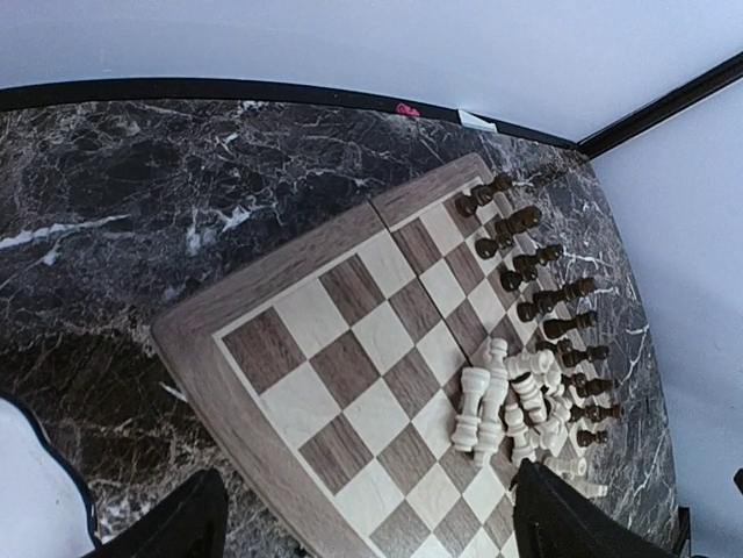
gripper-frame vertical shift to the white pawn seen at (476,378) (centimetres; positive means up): -5.5
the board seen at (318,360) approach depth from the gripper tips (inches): 3.7
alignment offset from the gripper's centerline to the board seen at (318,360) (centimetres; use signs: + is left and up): (2.4, -2.6)
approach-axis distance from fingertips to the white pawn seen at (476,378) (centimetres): 11.8
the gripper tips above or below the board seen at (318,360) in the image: below
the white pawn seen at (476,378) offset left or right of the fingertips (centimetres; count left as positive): -6.4
